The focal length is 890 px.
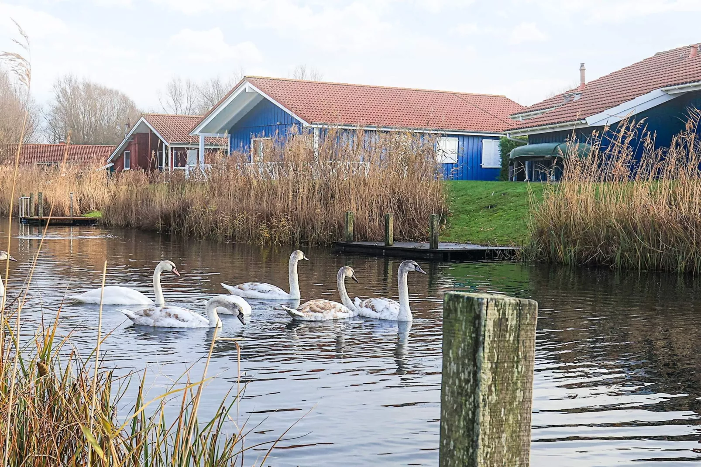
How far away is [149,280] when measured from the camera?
1462 centimetres

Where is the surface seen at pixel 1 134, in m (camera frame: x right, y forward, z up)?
(-6.49, 16.53, 1.84)

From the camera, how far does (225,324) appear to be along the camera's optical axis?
1062 cm

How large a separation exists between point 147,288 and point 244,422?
25.3 feet

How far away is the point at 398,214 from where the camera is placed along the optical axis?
21.7 meters

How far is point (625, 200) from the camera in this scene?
1609 centimetres

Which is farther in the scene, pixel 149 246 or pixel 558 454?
pixel 149 246

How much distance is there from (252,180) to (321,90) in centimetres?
1714

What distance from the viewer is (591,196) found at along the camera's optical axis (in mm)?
16594

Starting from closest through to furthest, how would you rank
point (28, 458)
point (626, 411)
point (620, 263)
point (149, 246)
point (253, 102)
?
point (28, 458) → point (626, 411) → point (620, 263) → point (149, 246) → point (253, 102)

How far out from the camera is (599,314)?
1137 centimetres

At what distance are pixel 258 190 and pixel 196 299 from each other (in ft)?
35.0

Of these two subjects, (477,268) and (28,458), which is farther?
(477,268)

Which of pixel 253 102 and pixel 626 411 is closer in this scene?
pixel 626 411

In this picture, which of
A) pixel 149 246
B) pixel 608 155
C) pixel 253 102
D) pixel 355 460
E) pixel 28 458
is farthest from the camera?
pixel 253 102

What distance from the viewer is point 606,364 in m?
8.30

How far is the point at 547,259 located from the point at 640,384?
33.6 ft

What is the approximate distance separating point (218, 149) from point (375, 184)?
19.0 ft

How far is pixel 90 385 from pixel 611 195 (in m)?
13.6

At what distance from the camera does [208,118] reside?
126ft

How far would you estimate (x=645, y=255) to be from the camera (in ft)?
52.1

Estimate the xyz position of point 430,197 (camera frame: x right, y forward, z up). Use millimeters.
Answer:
(1974, 21938, 888)

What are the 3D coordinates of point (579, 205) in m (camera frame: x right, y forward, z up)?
(4.28, 16.66, 0.52)
